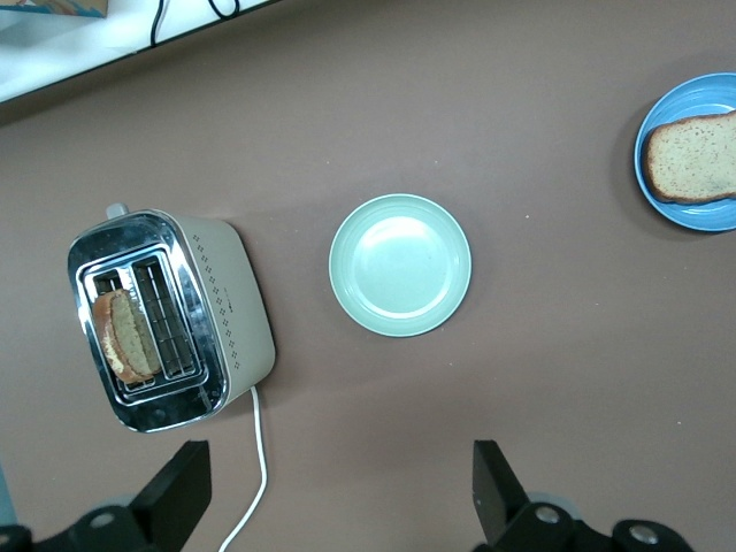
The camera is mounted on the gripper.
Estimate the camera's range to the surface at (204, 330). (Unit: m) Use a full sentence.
The camera sees the surface at (204, 330) at a depth of 0.494 meters.
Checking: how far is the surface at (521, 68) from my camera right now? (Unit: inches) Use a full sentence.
Seen from the camera, the surface at (521, 68) lies at a depth of 23.9 inches.
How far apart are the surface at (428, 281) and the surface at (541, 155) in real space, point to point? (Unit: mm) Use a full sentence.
The surface at (428, 281) and the surface at (541, 155) are 232 millimeters apart.
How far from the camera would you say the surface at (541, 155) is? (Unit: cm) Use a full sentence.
Relative to the camera, the surface at (541, 155) sits at a depth of 61.1 centimeters.
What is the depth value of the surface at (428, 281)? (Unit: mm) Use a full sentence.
Relative to the camera, the surface at (428, 281) sits at a depth of 632 millimeters.
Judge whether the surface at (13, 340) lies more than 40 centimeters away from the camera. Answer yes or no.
Yes.
